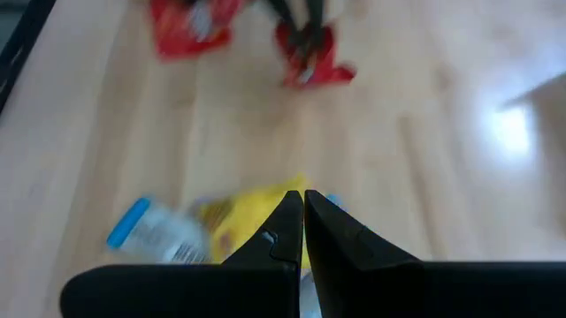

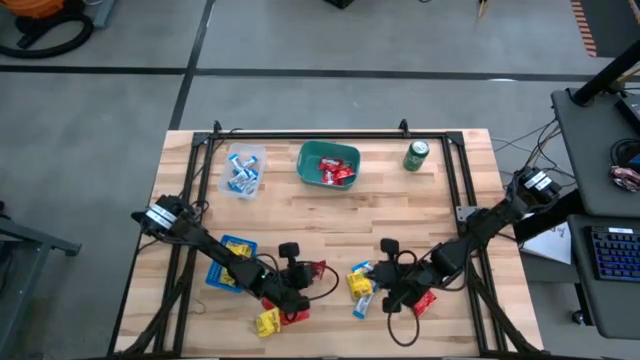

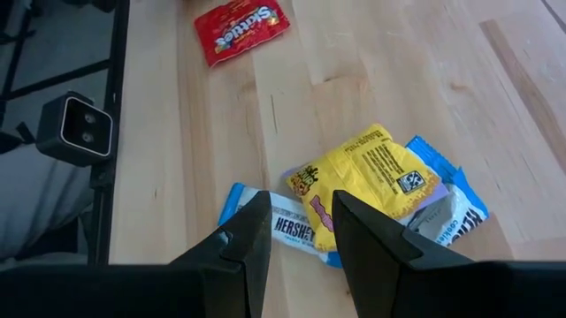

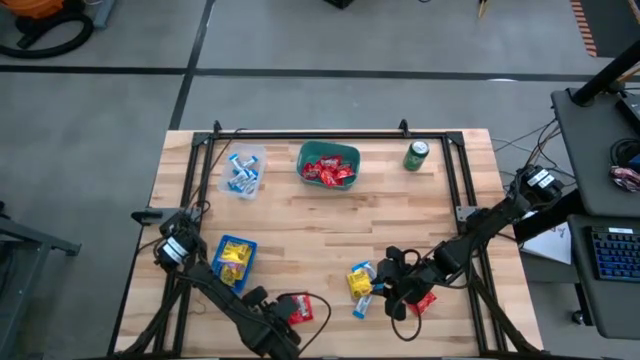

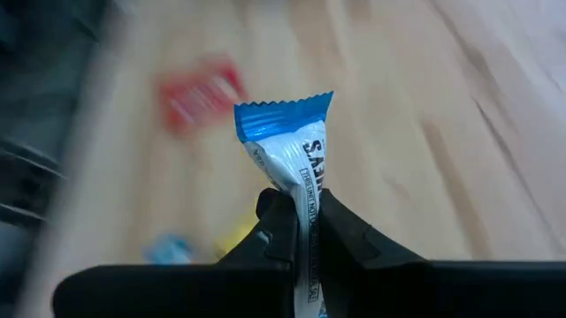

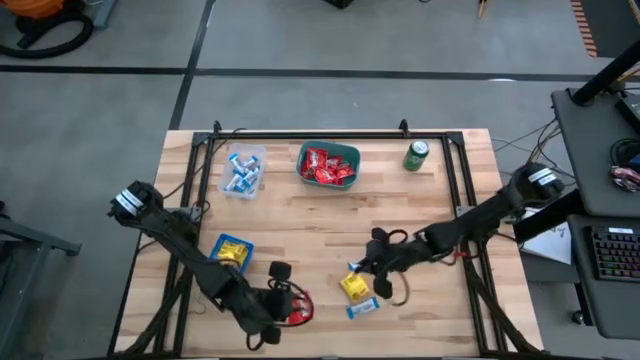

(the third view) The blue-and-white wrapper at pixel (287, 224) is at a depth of 7.1 inches.
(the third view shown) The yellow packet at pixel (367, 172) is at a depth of 6.5 inches.
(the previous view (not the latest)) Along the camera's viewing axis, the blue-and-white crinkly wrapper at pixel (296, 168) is 3.4 inches out.
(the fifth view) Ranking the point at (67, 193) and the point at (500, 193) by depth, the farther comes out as the point at (67, 193).
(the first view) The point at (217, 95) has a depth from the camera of 9.6 inches.
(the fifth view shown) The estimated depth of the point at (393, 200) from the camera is 7.6 inches.
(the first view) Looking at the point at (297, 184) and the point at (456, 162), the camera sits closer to the point at (297, 184).
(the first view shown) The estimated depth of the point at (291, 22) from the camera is 8.4 inches.
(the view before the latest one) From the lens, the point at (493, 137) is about 7.8 inches away.
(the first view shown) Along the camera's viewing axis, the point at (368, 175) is 8.9 inches out.
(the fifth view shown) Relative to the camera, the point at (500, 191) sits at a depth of 7.1 inches.
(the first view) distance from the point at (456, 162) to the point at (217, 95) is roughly 8.3 inches
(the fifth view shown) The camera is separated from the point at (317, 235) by 3.4 inches.
